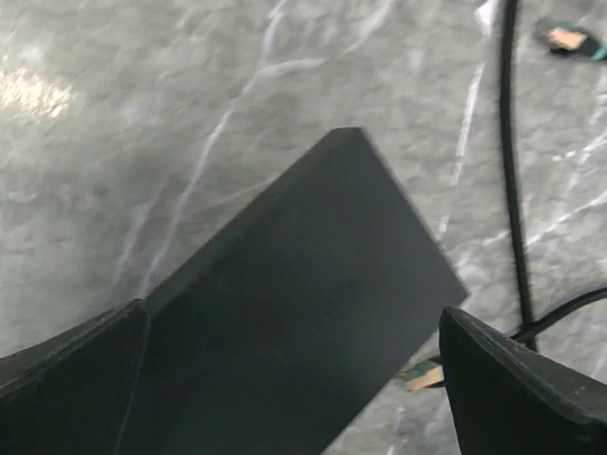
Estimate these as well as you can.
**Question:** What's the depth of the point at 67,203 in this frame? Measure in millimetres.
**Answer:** 191 mm.

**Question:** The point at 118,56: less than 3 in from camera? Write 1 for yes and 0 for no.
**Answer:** 0

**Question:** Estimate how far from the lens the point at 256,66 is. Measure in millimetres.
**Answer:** 214 mm.

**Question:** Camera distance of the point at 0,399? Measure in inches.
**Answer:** 3.2 in.

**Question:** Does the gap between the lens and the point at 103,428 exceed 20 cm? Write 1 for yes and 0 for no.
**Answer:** 0

